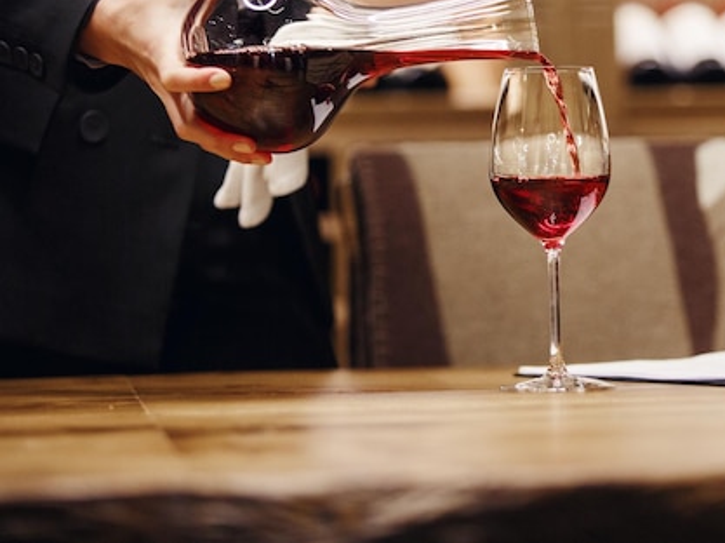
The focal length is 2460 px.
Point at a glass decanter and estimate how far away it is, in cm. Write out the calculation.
Pixel: (331, 46)
Opposite edges: (192, 63), (532, 18)
Span in the image = √((532 − 192)² + (63 − 18)²) = 343 px
True span ≈ 24.0 cm
Distance = focal length × true span ÷ span in the image = 2460 × 24.0 ÷ 343 = 172.1 cm
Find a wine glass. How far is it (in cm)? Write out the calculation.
Pixel: (550, 176)
Opposite edges: (546, 65), (557, 388)
Span in the image = √((557 − 546)² + (388 − 65)²) = 323 px
True span ≈ 23.7 cm
Distance = focal length × true span ÷ span in the image = 2460 × 23.7 ÷ 323 = 180.5 cm
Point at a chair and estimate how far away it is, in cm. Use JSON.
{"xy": [611, 263], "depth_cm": 225.6}
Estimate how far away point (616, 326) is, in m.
2.232
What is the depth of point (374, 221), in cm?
221.3
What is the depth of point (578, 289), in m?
2.239
